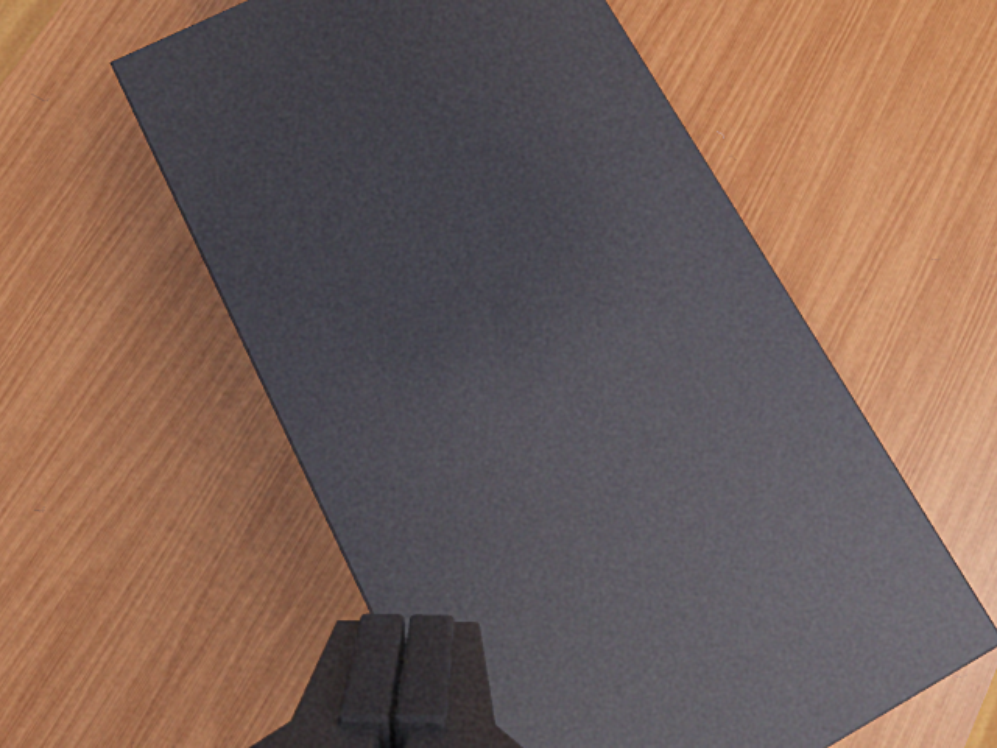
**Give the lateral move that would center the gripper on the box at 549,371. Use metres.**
Right 0.020 metres.

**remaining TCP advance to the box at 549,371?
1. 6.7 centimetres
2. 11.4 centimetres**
1. 6.7 centimetres

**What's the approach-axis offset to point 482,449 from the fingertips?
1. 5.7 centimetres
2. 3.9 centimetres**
1. 5.7 centimetres

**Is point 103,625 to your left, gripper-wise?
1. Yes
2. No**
1. Yes

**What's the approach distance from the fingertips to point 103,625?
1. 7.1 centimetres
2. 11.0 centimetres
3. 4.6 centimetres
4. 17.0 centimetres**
1. 7.1 centimetres

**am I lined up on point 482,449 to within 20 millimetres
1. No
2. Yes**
2. Yes

